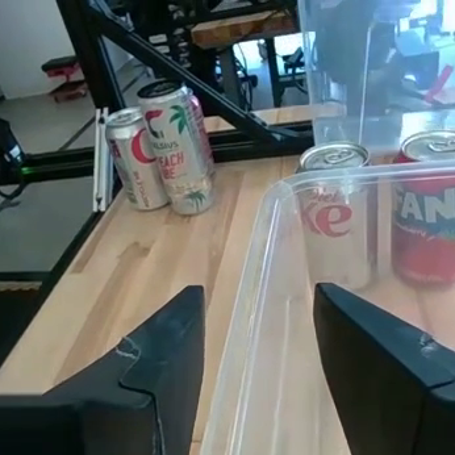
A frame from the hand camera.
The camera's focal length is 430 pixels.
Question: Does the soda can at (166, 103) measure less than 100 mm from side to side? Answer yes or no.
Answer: Yes

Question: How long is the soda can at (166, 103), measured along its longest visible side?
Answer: About 16.0 cm

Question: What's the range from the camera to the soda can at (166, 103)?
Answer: About 45.6 cm

